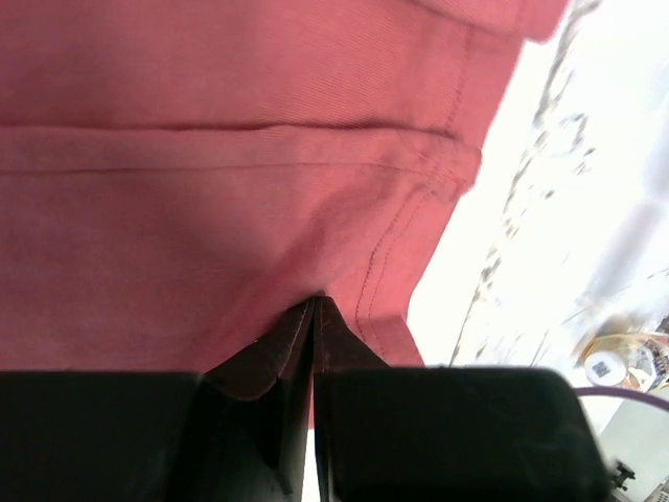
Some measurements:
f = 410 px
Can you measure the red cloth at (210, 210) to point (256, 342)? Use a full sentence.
A straight line from the red cloth at (210, 210) to point (256, 342) would be 39 mm long.

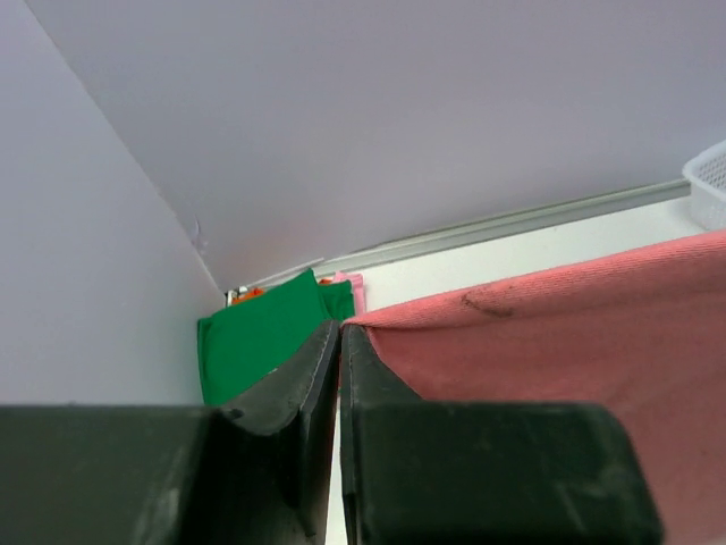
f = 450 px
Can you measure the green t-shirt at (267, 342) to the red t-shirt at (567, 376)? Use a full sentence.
A straight line from the green t-shirt at (267, 342) to the red t-shirt at (567, 376) would be 594 mm long.

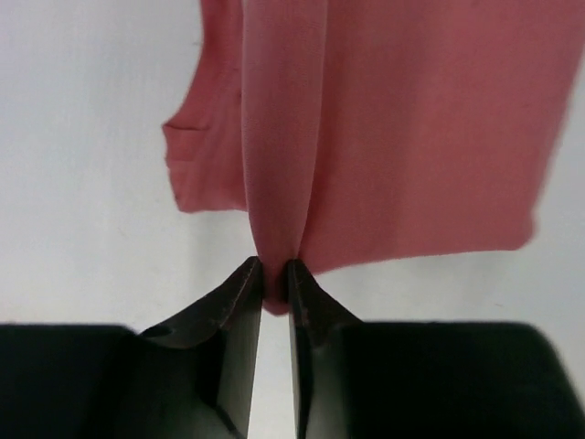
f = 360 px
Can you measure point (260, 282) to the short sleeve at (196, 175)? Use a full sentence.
A straight line from point (260, 282) to the short sleeve at (196, 175) would be 99 mm long.

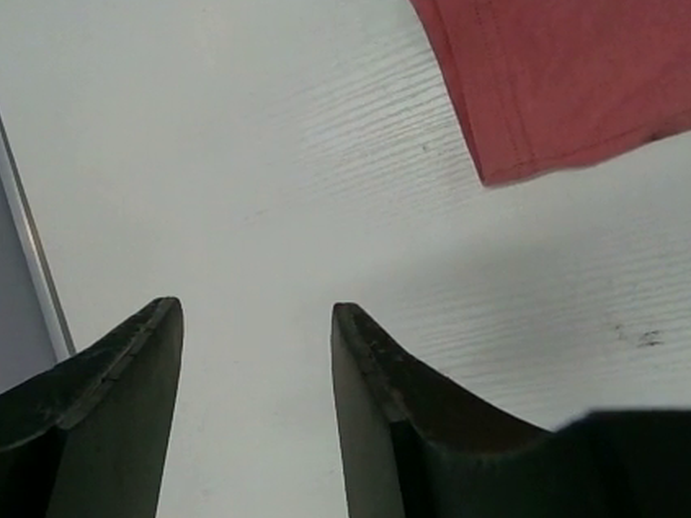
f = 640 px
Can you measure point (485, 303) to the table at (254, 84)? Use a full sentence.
A straight line from point (485, 303) to the table at (254, 84) would be 148 mm long.

